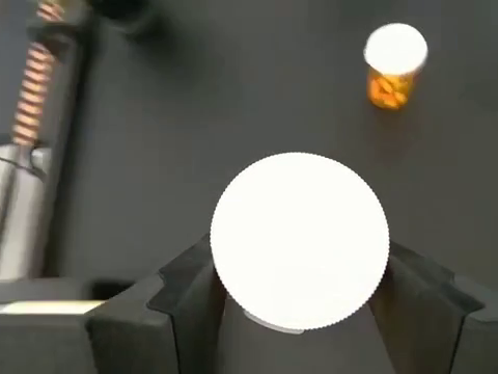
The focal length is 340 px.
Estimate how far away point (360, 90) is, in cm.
34.6
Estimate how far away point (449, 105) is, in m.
0.32
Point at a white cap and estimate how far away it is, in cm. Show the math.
Pixel: (395, 50)
Endpoints: (365, 48), (426, 48)
Size in the image = 426 - 365 = 61 px
Physical size ~ 4.9 cm
Distance from the camera = focal length * physical size / size in the image = 340 * 4.9 / 61 = 27.3 cm
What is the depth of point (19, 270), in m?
0.35
